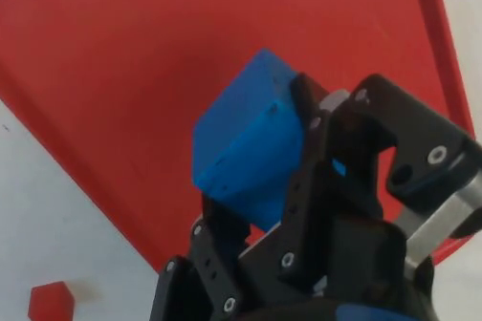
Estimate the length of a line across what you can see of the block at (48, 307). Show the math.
Physical span: about 4.1 cm
Opposite edges: (28, 312), (74, 302)
Span in pixels = sqrt((74 - 28)^2 + (312 - 302)^2) = 47 px
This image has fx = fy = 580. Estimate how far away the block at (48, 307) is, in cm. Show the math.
Distance from the camera = focal length * physical span / span in pixels = 580 * 4.1 / 47 = 50.6 cm
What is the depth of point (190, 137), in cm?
40.4
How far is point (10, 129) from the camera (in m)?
0.39
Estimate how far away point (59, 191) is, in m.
0.43
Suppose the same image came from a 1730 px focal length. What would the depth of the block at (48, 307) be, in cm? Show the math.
Distance from the camera = focal length * physical span / span in pixels = 1730 * 4.1 / 47 = 150.9 cm
